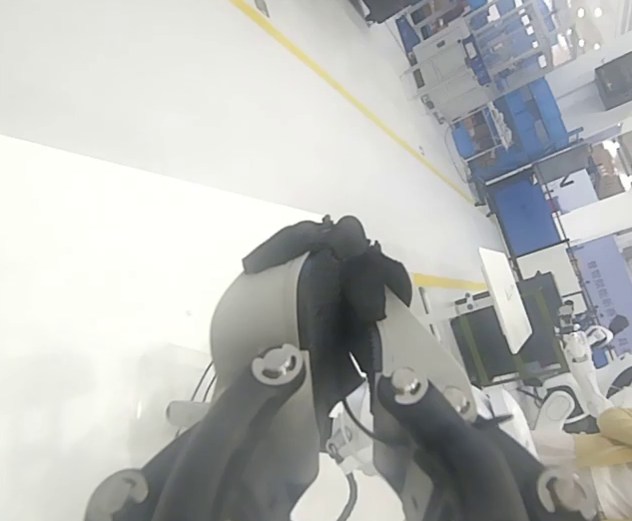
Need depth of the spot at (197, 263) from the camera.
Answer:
0.591 m
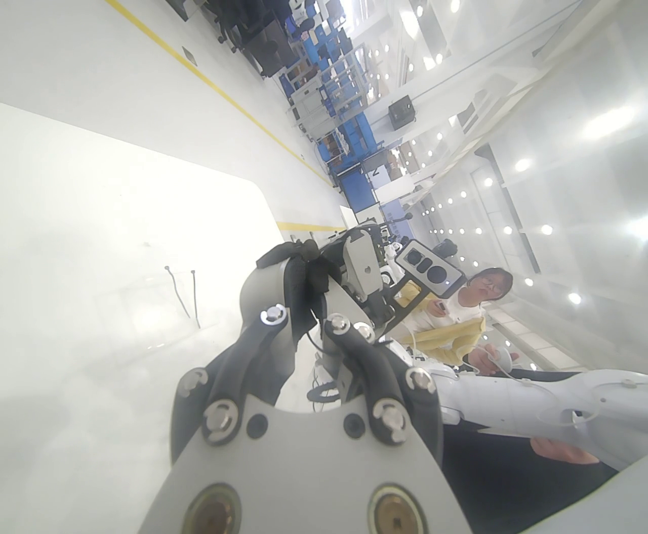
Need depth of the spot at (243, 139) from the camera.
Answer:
2.398 m
